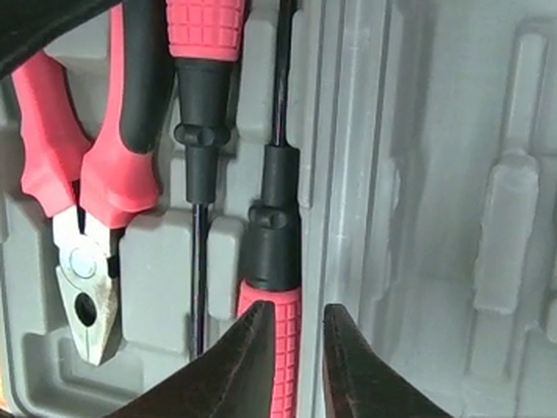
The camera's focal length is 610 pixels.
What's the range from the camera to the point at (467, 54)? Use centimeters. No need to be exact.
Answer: 16 cm from the camera.
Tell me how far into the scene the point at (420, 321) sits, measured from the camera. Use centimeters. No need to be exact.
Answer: Roughly 18 cm.
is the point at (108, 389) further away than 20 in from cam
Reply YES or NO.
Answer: NO.
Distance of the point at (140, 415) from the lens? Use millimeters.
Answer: The camera is 81 mm from the point at (140, 415).
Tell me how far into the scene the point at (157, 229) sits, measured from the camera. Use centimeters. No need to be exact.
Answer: I'd say 20 cm.
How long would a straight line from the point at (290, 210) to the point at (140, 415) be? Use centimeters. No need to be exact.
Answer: The distance is about 10 cm.
